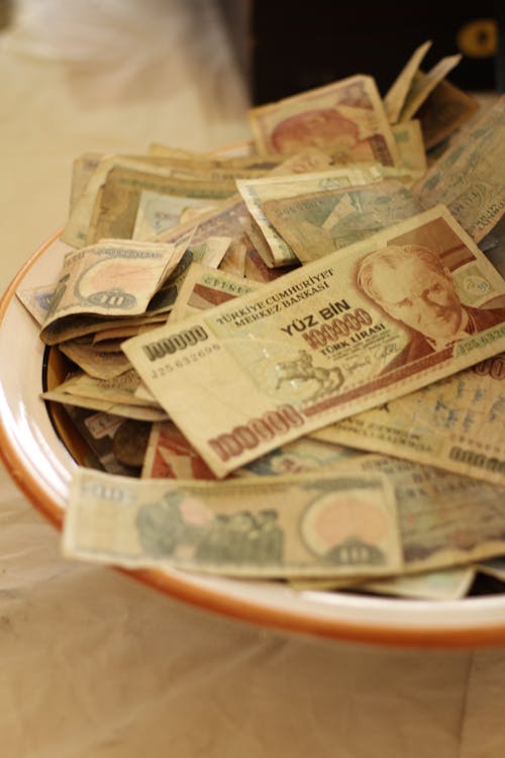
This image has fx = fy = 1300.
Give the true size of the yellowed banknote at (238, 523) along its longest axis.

13.0 centimetres.

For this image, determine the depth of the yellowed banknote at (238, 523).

51.6 centimetres.

